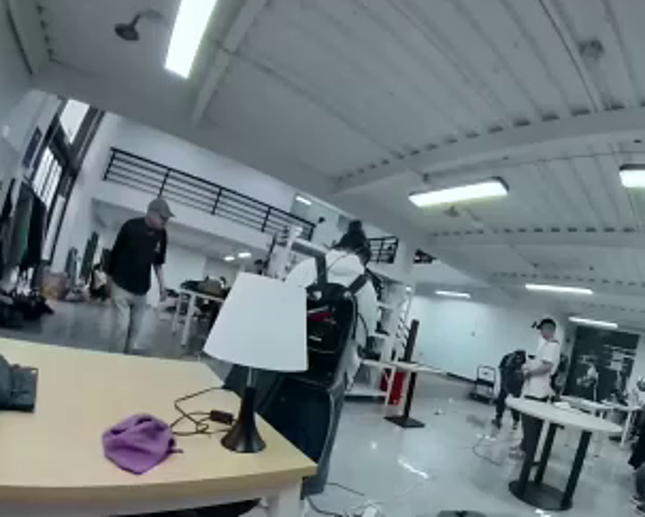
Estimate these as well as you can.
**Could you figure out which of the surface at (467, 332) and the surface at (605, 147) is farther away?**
The surface at (467, 332)

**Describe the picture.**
A tilted view of a large indoor workspace shows a wooden table with a lamp and a purple cloth, with several people, other tables and a railed upper level behind it.

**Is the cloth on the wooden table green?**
No, the cloth on the wooden table is purple.

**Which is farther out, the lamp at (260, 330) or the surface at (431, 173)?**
The surface at (431, 173)

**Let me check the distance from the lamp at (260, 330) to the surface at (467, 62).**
7.3 feet

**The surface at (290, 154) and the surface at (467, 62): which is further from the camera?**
The surface at (290, 154)

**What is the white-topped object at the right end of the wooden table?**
It is a table lamp with a white shade and a black base.

